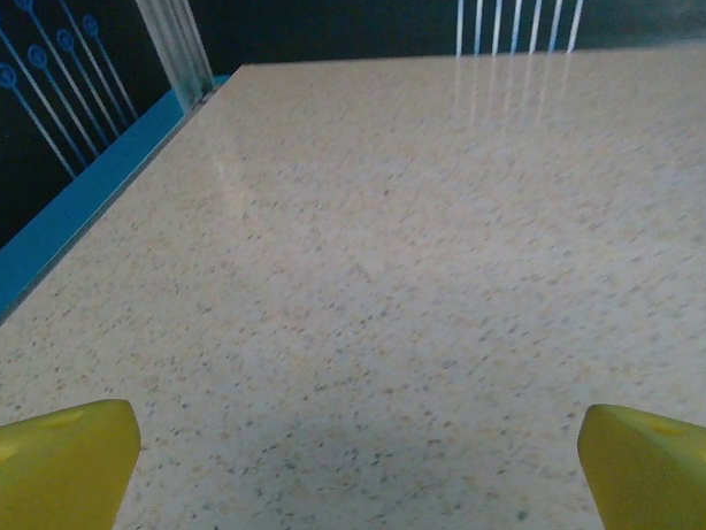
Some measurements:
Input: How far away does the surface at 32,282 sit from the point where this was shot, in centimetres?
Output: Around 31.9 centimetres.
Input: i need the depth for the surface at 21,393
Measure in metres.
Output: Around 0.238 metres.
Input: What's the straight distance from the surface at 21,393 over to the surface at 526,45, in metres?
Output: Around 0.514 metres.
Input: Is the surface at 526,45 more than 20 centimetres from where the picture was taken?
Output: Yes.
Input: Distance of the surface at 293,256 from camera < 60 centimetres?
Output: Yes.
